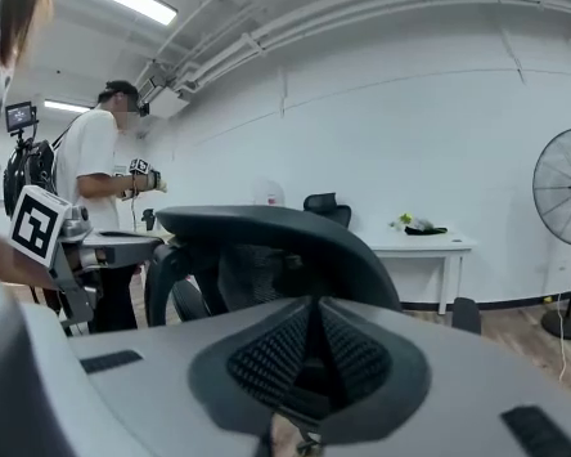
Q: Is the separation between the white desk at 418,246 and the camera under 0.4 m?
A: No.
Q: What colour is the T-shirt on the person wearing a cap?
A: White
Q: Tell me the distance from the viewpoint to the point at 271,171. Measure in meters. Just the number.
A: 2.15
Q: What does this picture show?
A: A wide-angle view of a room with white walls, where a person in a cap holds a device with a black-and-white marker on it, with dark chairs, a table against the wall and a fan nearby.
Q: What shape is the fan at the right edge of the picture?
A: Round
